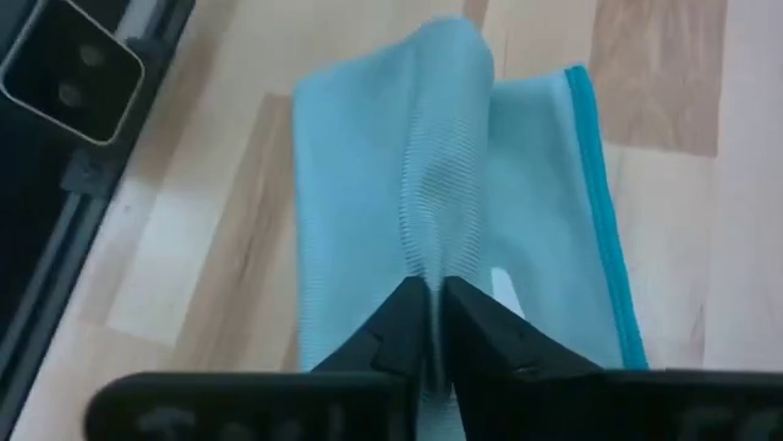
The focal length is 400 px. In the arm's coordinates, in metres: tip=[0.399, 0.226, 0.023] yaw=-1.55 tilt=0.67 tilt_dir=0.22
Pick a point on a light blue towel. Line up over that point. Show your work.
Light blue towel: at (416, 184)
Where the gripper would land: (436, 302)
Offset right in the picture ≈ -0.003 m
Offset up in the picture ≈ 0.029 m
Picture right, in the arm's axes = (cos(yaw), sin(yaw)) = (cos(-1.55), sin(-1.55)) = (0.021, -1.000)
Picture up, in the arm's axes = (-sin(yaw), cos(yaw)) = (1.000, 0.021)
Move = offset right × picture right + offset up × picture up = -0.003 × (0.021, -1.000) + 0.029 × (1.000, 0.021) = (0.029, 0.004) m
New position = tip + move = (0.399, 0.226) + (0.029, 0.004) = (0.428, 0.230) m
Length of the move = √(0.029² + 0.004²) = 0.029 m
Lined up to begin with (within 0.02 m)? 0.029 ≥ 0.02, so no
